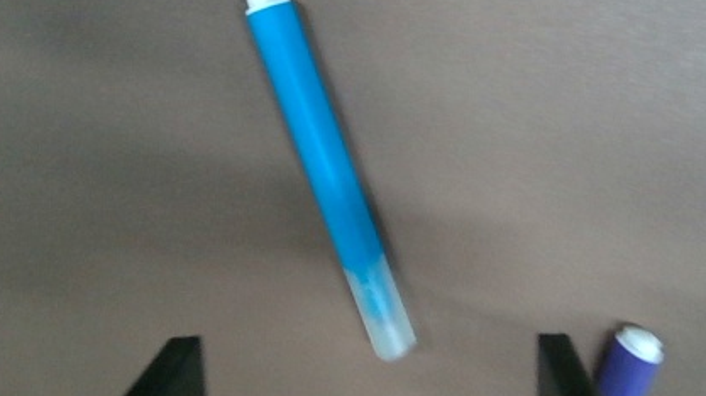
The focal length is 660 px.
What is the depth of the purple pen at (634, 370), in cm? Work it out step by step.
Physical span ≈ 1.7 cm
Edge pixels: (604, 358), (654, 378)
Span in pixels = √((654 - 604)² + (378 - 358)²) = 54 px
Depth = focal length · physical span / span in pixels = 660 · 1.7 / 54 = 20.8 cm
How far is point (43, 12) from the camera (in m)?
0.227
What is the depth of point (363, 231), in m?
0.221
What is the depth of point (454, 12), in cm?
21.9
